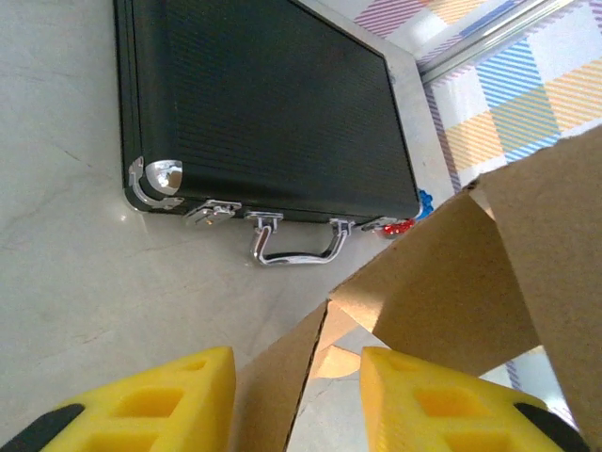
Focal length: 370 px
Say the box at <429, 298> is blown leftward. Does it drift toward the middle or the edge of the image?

the middle

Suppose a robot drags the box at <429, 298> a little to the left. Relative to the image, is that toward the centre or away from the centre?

toward the centre

